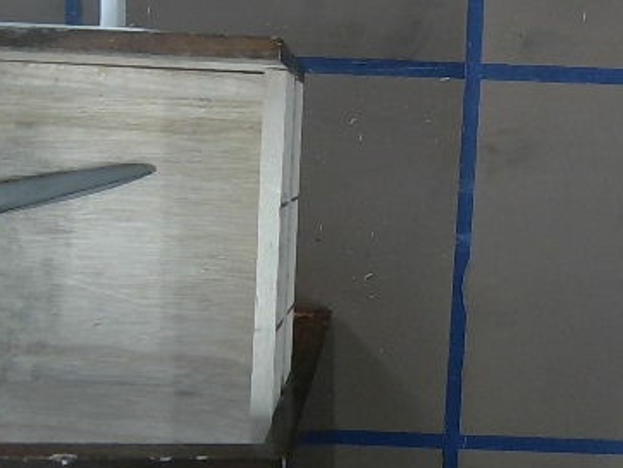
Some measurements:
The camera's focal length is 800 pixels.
The spot at pixel (42,153) lies at roughly 39.0 centimeters from the camera.
The spot at pixel (9,238) lies at roughly 39.5 centimeters from the camera.
The spot at pixel (24,248) lies at roughly 39.4 centimeters from the camera.
The spot at pixel (377,26) lies at roughly 48.1 centimeters from the camera.
The spot at pixel (388,415) lies at roughly 52.1 centimeters from the camera.
The spot at pixel (613,148) lies at roughly 47.8 centimeters from the camera.
